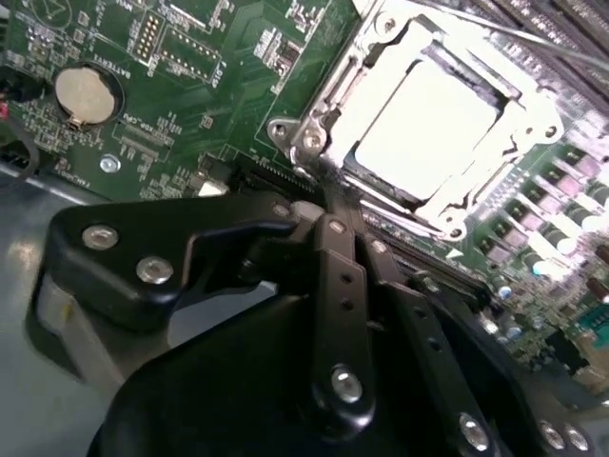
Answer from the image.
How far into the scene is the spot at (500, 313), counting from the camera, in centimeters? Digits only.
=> 17.9
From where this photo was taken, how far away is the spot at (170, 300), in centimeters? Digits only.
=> 7.1
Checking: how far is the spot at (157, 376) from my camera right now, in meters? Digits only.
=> 0.061
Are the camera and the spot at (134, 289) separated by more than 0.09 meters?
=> no
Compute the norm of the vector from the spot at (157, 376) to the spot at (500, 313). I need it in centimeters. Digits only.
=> 16.7
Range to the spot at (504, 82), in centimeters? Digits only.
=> 13.8
